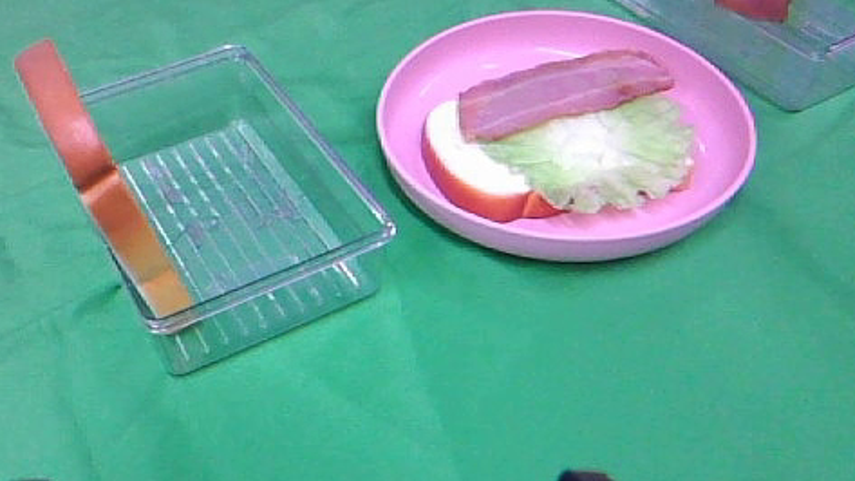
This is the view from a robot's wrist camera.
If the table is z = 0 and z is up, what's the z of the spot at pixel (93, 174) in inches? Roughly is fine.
4

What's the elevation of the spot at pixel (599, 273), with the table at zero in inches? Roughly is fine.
0

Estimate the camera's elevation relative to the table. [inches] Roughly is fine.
14

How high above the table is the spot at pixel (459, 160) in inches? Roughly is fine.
1

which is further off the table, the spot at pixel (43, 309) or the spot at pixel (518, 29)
spot at pixel (518, 29)

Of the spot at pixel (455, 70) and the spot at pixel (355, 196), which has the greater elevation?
spot at pixel (355, 196)

